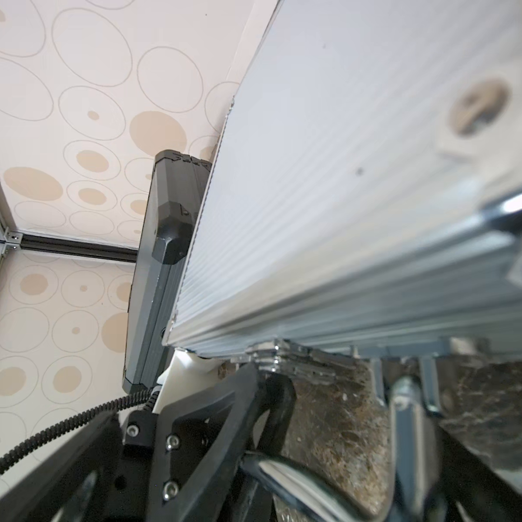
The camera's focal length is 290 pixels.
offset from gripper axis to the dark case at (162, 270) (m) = 0.116 left and 0.073 down
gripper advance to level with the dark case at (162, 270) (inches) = 9.1
